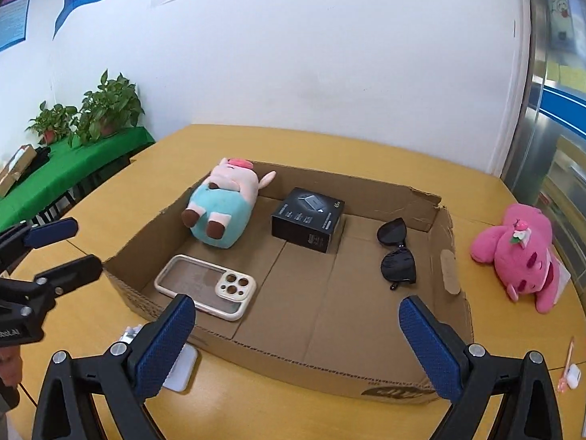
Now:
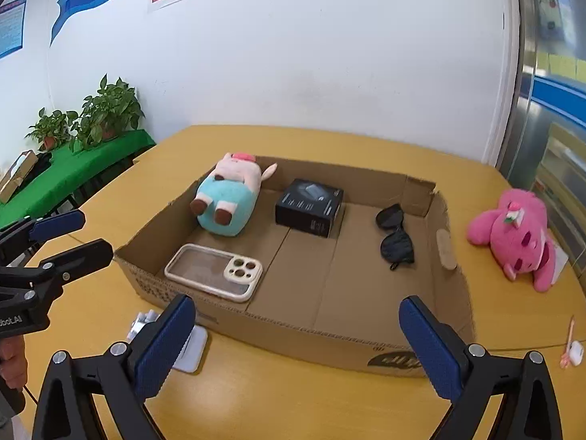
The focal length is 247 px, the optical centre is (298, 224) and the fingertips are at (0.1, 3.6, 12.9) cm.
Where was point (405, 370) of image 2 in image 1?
[399, 400]
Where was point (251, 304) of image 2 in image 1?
[242, 324]
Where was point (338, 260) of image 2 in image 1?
[336, 277]
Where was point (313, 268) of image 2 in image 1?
[309, 286]
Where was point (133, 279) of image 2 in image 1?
[122, 293]
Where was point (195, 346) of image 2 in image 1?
[184, 366]
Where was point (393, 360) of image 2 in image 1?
[388, 392]
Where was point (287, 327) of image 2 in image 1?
[278, 358]
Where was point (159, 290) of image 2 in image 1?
[147, 307]
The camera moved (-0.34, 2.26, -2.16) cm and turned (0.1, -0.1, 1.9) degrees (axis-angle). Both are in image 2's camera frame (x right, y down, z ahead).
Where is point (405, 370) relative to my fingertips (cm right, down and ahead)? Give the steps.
Same point in image 1: (399, 400)
Lens distortion: too large to triangulate
Depth ≈ 22.1 cm
Right of the camera ≈ 11.9 cm
Down from the camera ≈ 16.3 cm
Offset = (right, down, depth) - fingertips = (11.9, 16.3, 22.1) - (0.1, 3.6, 12.9) = (11.8, 12.7, 9.2) cm
Would closing now pinch that exact spot? no
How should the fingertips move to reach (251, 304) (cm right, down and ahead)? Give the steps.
Same point in image 1: (242, 324)
Lens distortion: too large to triangulate
Depth ≈ 31.3 cm
Right of the camera ≈ -6.3 cm
Down from the camera ≈ 10.6 cm
Offset = (right, down, depth) - fingertips = (-6.3, 10.6, 31.3) - (0.1, 3.6, 12.9) = (-6.4, 7.0, 18.4) cm
Would closing now pinch that exact spot? no
